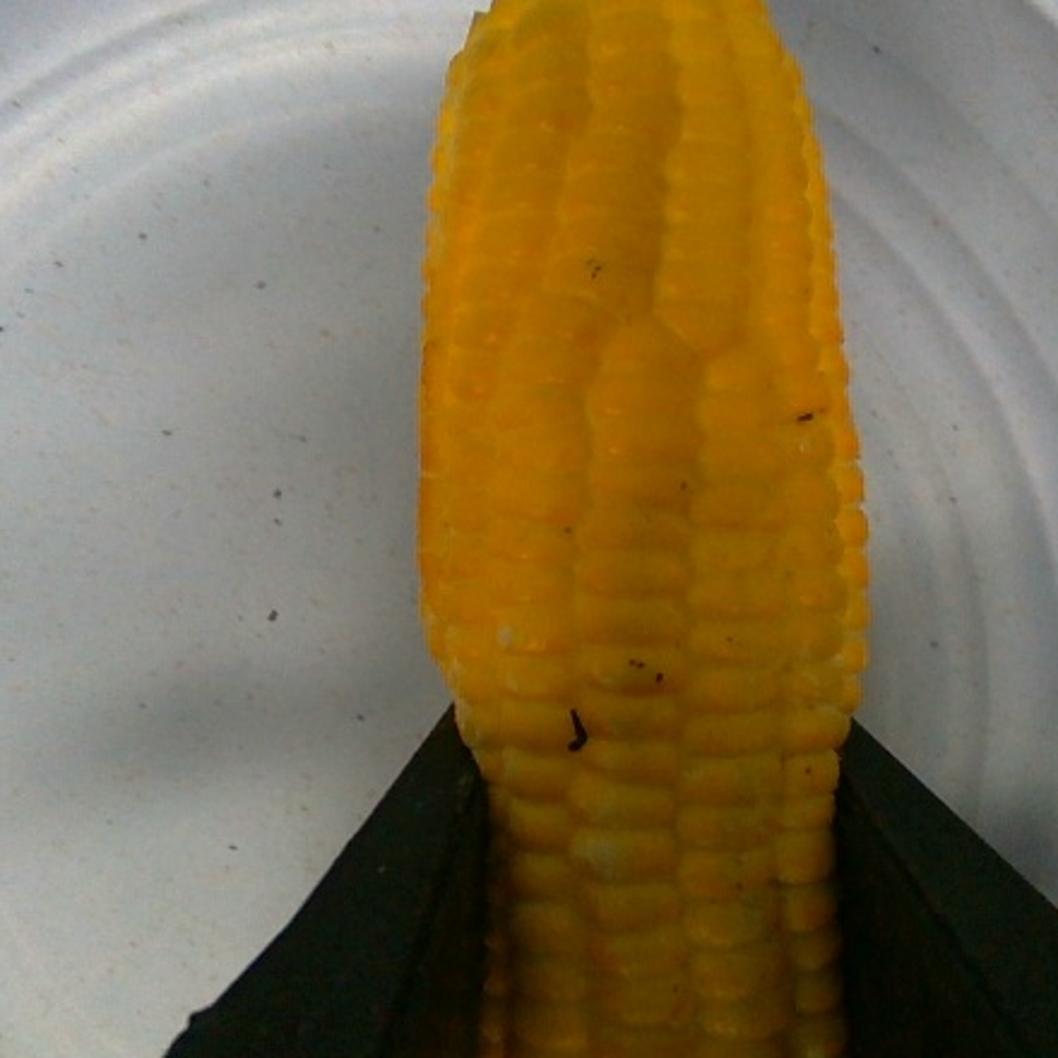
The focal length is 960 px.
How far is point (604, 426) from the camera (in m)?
0.079
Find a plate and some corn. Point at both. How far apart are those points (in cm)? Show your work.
Plate: at (99, 679), depth ≈ 13.2 cm
Corn: at (645, 530), depth ≈ 7.8 cm
Difference in the image plane ≈ 7.3 cm
Depth difference = 13.2 - 7.8 = 5.4 cm
Straight-line distance = √(difference in the image plane² + depth difference²) = √(7.3² + 5.4²) = 9.1 cm
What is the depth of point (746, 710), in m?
0.077
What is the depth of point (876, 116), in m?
0.114
